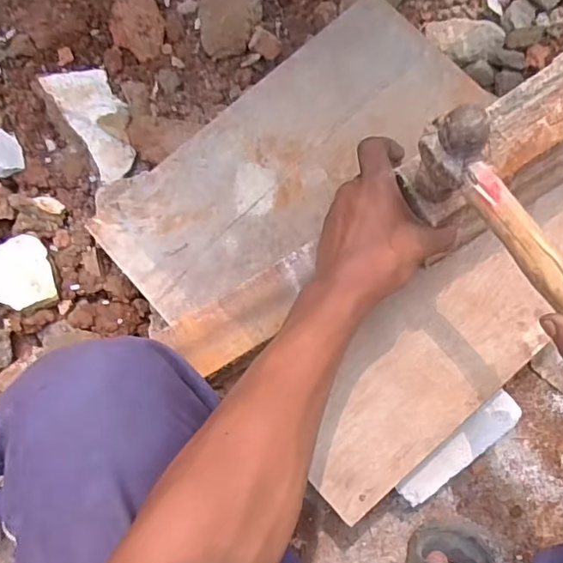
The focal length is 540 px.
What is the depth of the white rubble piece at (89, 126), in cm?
64.7
